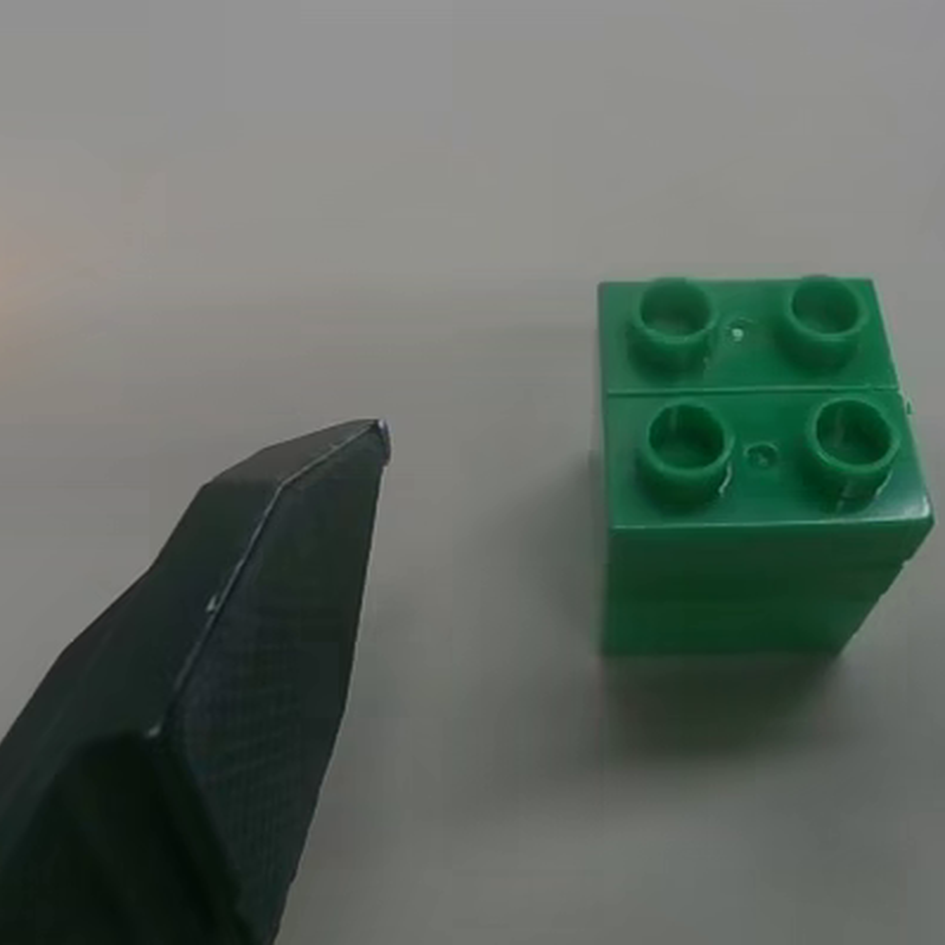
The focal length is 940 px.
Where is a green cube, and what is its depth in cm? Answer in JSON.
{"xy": [759, 460], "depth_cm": 9.3}
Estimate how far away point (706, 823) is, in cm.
10.1
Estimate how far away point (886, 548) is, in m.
0.094
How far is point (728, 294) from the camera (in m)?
0.102
